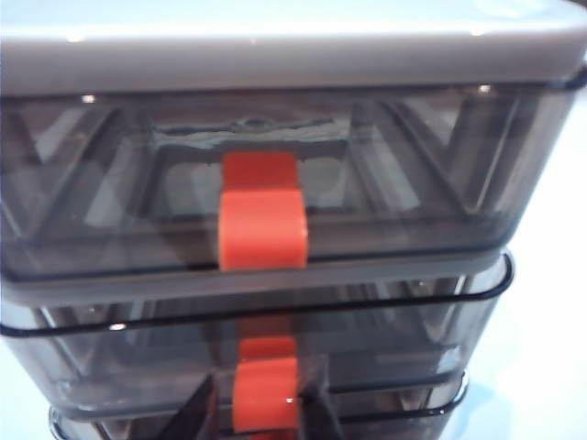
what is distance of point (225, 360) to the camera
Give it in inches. ~4.4 in.
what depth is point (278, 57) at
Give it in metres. ~0.068 m.
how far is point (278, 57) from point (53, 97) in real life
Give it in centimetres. ~3.6 cm.
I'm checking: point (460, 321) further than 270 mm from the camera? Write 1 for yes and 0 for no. 0
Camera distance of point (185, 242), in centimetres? ~9.1 cm.
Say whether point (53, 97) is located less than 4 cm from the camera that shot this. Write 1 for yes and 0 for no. 0
